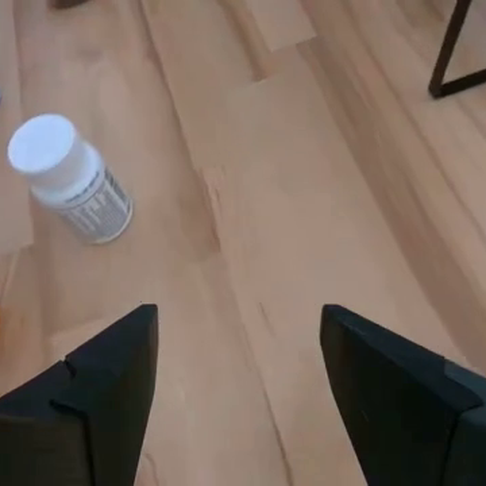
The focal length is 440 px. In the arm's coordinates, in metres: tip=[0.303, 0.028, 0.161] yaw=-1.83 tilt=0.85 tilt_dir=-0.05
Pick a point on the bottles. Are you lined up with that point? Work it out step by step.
Bottles: at (69, 176)
Spot straight below the gripper: (287, 404)
Gap right in the picture ≈ -0.114 m
Gap up in the picture ≈ 0.123 m
Picture right, in the arm's axes = (cos(yaw), sin(yaw)) = (cos(-1.83), sin(-1.83)) = (-0.256, -0.967)
Picture up, in the arm's axes = (-sin(yaw), cos(yaw)) = (0.967, -0.256)
Move = gap right × picture right + gap up × picture up = -0.114 × (-0.256, -0.967) + 0.123 × (0.967, -0.256) = (0.148, 0.079) m
New position = tip + move = (0.303, 0.028) + (0.148, 0.079) = (0.451, 0.107) m
Distance to move = √(0.148² + 0.079²) = 0.168 m
Lined up (within 0.02 m)? 0.168 ≥ 0.02, so no
